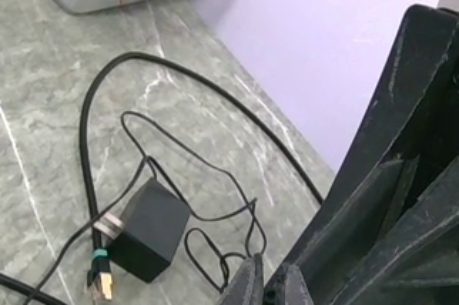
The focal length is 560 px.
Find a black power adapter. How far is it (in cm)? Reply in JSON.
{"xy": [148, 233], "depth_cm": 41.0}
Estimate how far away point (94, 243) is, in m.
0.404
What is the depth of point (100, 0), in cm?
56.4
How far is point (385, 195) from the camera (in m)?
0.191
